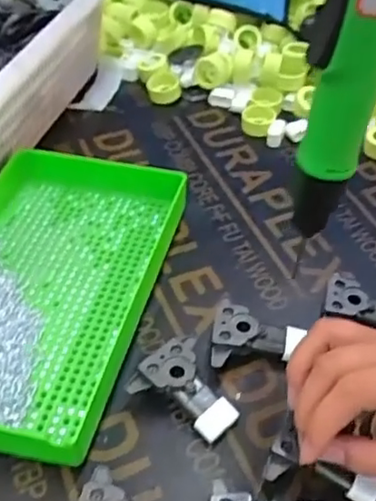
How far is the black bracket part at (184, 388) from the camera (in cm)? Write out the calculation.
Opposite edges: (145, 357), (239, 416)
Actual size ≈ 7.0 cm
Size in the image = √((239 − 145)² + (416 − 357)²) = 111 px
Focal length ≈ 610 px
Depth = focal length × actual size / size in the image = 610 × 7.0 / 111 = 38.5 cm
